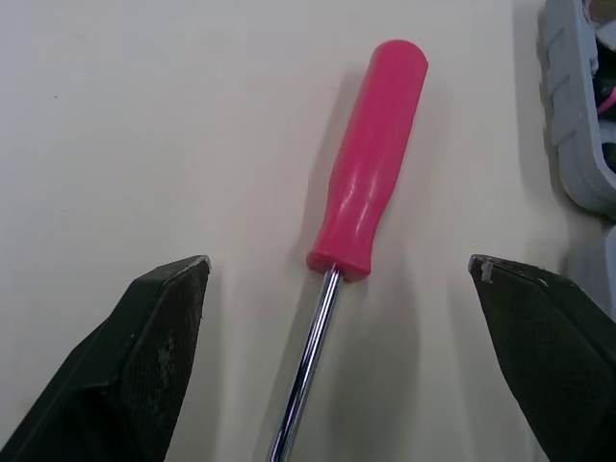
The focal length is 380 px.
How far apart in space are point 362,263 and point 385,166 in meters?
0.031

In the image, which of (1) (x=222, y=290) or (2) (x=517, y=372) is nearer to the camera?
(2) (x=517, y=372)

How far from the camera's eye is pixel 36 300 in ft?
0.331

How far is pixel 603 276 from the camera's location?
11.3 centimetres

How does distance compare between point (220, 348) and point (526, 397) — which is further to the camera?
point (220, 348)

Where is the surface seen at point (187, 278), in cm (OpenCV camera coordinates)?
(-2.7, 1.0, 8.2)

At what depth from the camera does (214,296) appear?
0.109 meters

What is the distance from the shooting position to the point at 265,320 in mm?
110

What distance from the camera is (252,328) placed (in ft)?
0.356

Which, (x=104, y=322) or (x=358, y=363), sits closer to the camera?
(x=104, y=322)

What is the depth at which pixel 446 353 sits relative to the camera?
0.113 m

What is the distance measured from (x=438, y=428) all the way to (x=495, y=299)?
0.044 metres

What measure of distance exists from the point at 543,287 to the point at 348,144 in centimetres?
6.7

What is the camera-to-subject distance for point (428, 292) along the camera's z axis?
4.67 inches

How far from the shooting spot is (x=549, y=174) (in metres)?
0.140

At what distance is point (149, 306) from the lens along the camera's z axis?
6.7 centimetres

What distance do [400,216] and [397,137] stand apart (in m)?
0.026

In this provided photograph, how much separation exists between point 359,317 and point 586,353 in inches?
2.37

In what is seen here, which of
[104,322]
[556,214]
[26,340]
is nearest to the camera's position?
[104,322]

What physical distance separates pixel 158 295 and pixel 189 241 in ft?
0.148

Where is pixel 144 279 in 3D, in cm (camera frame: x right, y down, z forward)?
(-3.3, 1.0, 7.5)

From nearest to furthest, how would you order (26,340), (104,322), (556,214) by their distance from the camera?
(104,322) → (26,340) → (556,214)

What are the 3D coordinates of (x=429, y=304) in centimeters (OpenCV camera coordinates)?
(3.7, 2.3, 11.7)
